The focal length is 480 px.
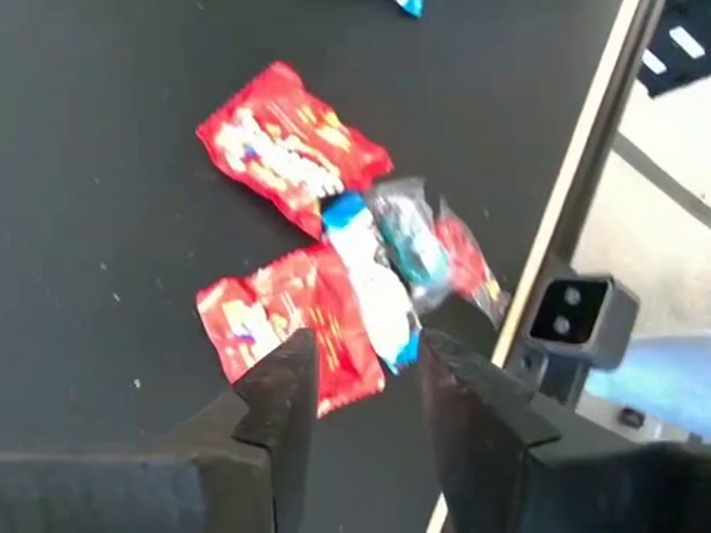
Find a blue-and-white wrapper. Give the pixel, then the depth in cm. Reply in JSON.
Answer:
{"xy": [371, 289], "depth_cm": 24.1}

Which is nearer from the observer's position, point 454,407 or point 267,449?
point 267,449

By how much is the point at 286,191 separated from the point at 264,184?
1.1cm

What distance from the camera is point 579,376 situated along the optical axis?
261 millimetres

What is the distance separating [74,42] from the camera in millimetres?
206

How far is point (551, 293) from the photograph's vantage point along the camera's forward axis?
287mm

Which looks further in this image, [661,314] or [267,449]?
[661,314]

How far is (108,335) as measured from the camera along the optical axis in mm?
205

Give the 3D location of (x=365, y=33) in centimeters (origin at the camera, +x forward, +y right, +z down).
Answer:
(26.7, 0.5, -12.9)

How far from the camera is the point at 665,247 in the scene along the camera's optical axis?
1.66 m

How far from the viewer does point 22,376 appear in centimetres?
19.1

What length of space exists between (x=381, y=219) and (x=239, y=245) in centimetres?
7.5

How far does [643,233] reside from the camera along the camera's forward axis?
1.62m

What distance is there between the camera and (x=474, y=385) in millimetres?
78

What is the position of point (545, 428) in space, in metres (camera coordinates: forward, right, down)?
(0.065, 0.025, 0.022)

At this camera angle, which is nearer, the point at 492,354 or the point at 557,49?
the point at 492,354

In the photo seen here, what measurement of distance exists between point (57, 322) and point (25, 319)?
0.039 feet

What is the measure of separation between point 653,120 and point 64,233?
6.280 feet
